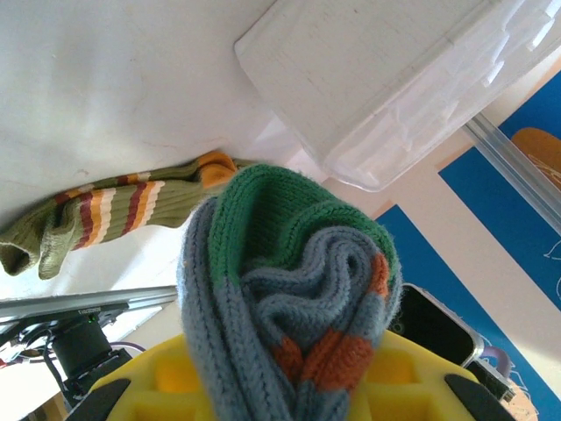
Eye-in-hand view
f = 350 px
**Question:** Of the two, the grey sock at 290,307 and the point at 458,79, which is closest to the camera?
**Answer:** The grey sock at 290,307.

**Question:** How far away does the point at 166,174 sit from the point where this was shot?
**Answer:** That's 31.4 centimeters.

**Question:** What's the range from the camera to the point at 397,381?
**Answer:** Its depth is about 7.2 centimeters.

